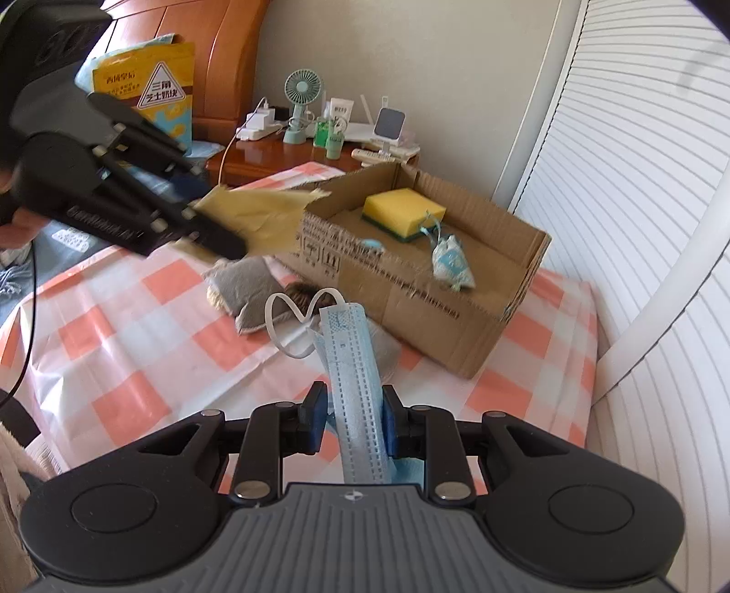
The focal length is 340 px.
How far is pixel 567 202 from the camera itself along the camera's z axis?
594 mm

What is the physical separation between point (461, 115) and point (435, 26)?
0.948 ft

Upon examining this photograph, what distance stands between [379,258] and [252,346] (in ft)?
0.426

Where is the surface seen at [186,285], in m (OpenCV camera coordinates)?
(-0.174, -0.028, 0.321)

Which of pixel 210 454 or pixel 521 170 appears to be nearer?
pixel 210 454

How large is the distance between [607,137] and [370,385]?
66.8cm

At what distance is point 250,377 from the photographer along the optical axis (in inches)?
10.19

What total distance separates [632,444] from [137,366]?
0.482 m

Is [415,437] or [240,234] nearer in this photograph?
[415,437]

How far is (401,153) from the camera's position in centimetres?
81.1

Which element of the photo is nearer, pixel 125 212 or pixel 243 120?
pixel 125 212

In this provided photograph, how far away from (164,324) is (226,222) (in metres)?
0.155

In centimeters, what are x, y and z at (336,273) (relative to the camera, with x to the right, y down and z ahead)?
(-1.7, -3.7, 31.5)

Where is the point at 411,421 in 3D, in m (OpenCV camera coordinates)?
(0.018, 0.035, 0.103)

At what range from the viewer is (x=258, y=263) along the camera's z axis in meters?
0.315

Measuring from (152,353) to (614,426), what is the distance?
47.9 cm

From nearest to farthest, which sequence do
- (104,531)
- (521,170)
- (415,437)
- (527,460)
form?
(104,531), (527,460), (415,437), (521,170)

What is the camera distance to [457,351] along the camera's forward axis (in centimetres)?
27.2

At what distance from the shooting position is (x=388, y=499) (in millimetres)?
57

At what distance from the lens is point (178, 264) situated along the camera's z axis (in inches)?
13.42

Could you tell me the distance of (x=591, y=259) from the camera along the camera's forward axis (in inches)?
18.82

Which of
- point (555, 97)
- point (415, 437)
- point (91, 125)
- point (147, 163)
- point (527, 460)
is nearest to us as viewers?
point (527, 460)

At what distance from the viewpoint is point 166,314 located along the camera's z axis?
290mm
